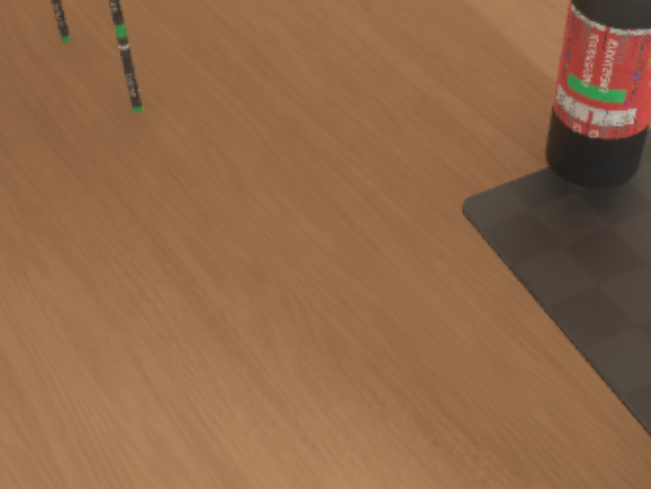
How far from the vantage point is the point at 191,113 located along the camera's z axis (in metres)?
0.698

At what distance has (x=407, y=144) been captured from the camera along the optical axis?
0.670 metres

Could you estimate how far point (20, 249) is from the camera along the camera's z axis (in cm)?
61.5

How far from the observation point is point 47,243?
617 mm

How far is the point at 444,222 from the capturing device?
24.36 inches

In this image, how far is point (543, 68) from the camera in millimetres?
722
